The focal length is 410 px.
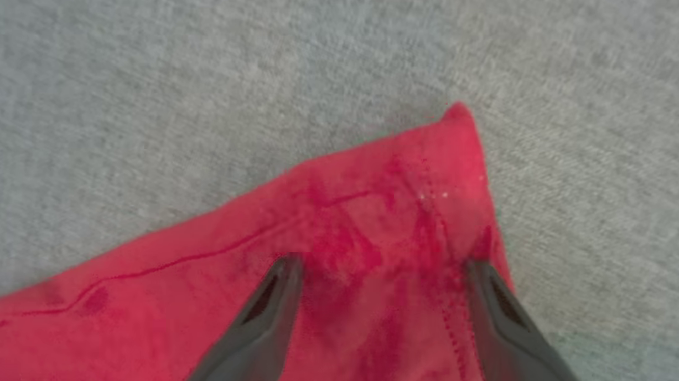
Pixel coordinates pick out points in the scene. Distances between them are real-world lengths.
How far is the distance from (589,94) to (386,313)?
0.07 m

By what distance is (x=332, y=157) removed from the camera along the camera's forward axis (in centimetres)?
9.8

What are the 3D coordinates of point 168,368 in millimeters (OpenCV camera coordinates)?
(-47, 48, 111)

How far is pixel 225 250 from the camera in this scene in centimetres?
10.4

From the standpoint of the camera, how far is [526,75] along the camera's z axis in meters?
0.09

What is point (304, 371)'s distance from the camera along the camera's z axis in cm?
10.7

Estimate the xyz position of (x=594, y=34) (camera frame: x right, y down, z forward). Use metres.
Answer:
(0.056, -0.034, 0.090)

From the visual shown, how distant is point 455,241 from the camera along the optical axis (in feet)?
0.31

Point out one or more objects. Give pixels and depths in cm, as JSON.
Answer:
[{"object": "garment", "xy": [450, 149], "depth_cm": 9.3}]

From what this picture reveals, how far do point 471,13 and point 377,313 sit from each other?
0.07 m

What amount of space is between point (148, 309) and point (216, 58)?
0.07 meters

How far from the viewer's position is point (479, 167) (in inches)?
3.68

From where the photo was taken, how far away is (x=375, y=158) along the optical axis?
9.6cm

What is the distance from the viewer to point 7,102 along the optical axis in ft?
0.35

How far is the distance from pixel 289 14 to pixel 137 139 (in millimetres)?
47
